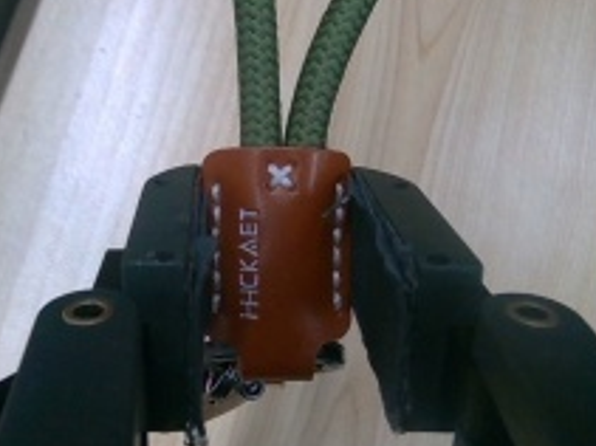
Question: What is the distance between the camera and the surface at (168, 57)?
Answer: 9.7 in

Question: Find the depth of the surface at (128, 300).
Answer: 3.0 in

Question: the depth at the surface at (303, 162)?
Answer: 3.8 in

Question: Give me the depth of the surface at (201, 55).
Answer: 9.8 in

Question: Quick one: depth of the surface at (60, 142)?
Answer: 9.1 in

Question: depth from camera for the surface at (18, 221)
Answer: 8.8 in

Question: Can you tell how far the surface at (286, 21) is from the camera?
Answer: 10.2 in

